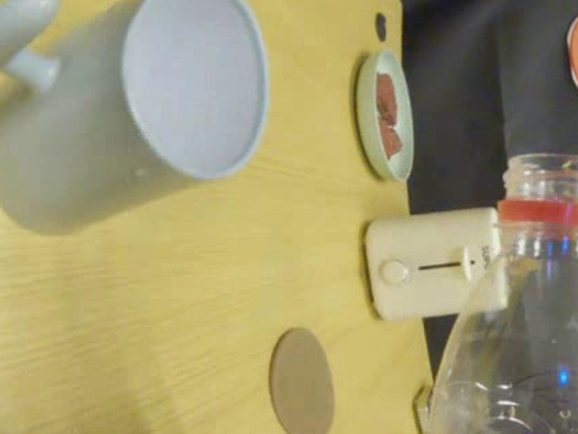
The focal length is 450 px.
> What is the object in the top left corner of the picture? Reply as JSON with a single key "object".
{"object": "light grey mug"}
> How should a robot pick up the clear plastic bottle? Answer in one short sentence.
Grip it gently around the body so the thin plastic doesn't get crushed.
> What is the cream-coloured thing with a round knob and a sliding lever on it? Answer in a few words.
a toaster
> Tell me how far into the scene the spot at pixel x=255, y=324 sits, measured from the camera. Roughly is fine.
331 millimeters
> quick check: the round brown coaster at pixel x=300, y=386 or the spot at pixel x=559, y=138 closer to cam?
the round brown coaster at pixel x=300, y=386
